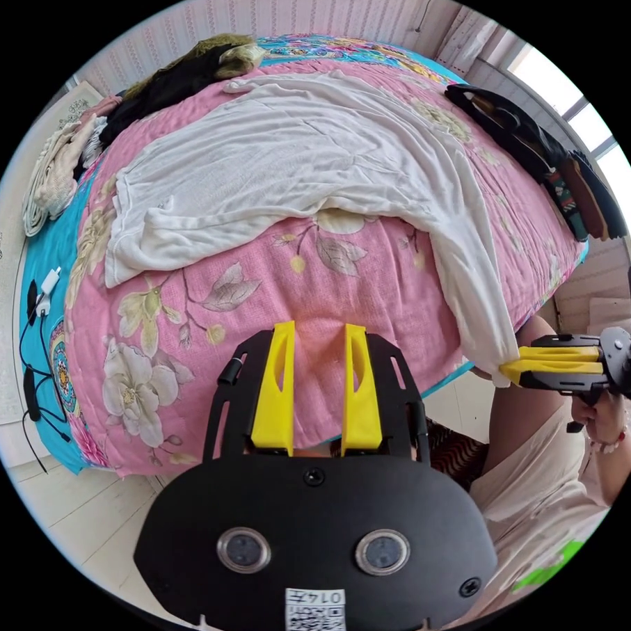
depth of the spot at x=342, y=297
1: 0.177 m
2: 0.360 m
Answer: 1: 0.177 m
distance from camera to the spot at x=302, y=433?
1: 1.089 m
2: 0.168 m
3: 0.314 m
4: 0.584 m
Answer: 2: 0.168 m
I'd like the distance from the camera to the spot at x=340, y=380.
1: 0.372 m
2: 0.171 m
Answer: 2: 0.171 m
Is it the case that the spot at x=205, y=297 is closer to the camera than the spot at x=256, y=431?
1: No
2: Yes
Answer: 1: No
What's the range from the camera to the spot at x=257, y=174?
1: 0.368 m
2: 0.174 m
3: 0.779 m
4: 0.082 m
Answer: 2: 0.174 m
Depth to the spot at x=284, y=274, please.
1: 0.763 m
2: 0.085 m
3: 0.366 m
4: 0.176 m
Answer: 4: 0.176 m
